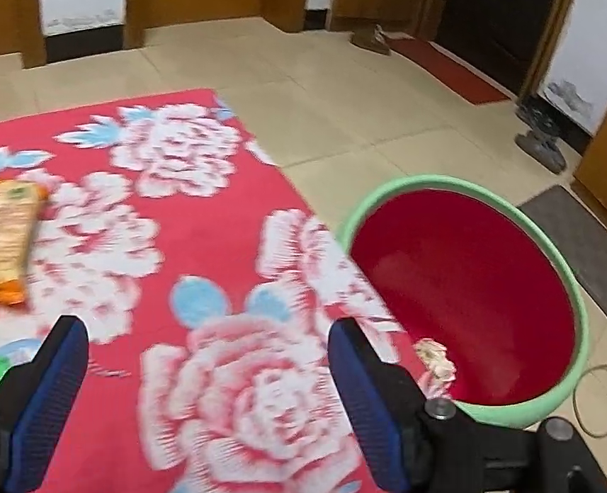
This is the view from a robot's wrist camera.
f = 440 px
more distant of the surface at (x=579, y=188) / the surface at (x=290, y=323) = the surface at (x=579, y=188)
the red floral-print tablecloth near (x=146, y=251) depth = 267 mm
which farther the surface at (x=477, y=273) vs the surface at (x=233, y=139) = the surface at (x=477, y=273)
the surface at (x=554, y=286) camera depth = 374 mm
point-to-point distance the surface at (x=355, y=8)–the red floral-print tablecloth near (x=146, y=251) = 2435 mm
the surface at (x=355, y=8) depth value = 2240 mm
